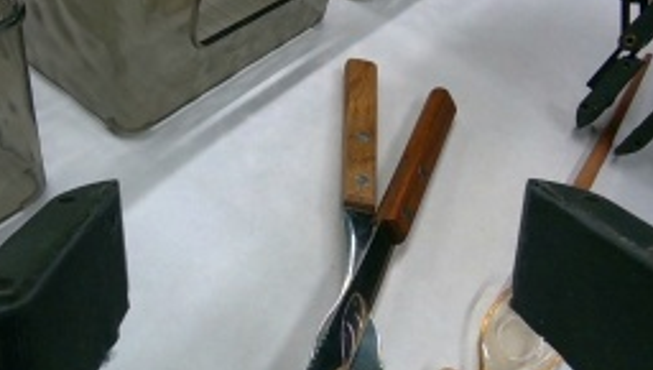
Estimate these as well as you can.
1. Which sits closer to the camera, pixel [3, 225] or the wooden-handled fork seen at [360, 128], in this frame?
pixel [3, 225]
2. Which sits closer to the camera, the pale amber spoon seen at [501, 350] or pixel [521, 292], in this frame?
pixel [521, 292]
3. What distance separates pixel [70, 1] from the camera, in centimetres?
approx. 18.6cm
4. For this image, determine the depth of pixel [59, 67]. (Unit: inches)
approx. 8.5in
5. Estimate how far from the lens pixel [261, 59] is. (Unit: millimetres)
approx. 276mm
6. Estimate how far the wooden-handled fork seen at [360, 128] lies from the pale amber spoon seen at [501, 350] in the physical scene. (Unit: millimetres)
approx. 104mm
